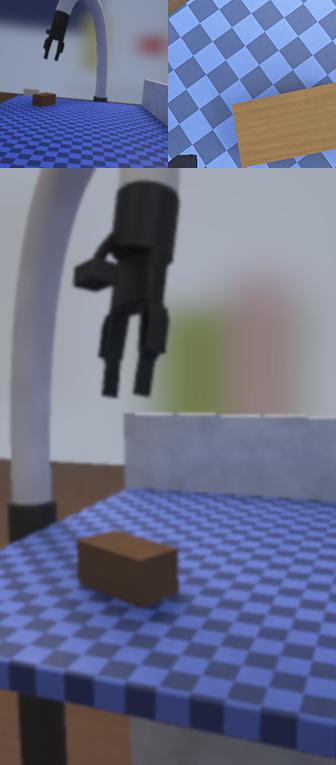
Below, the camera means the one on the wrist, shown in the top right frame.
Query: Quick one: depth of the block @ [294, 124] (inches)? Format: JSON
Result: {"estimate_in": 11.4}
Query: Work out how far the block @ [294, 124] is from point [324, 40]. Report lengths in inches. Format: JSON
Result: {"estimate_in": 4.4}
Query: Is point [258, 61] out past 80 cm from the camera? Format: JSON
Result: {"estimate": false}
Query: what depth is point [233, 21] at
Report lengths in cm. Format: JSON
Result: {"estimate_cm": 37.1}
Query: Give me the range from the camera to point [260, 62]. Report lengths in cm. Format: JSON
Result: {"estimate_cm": 35.9}
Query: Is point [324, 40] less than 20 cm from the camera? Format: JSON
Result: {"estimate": false}
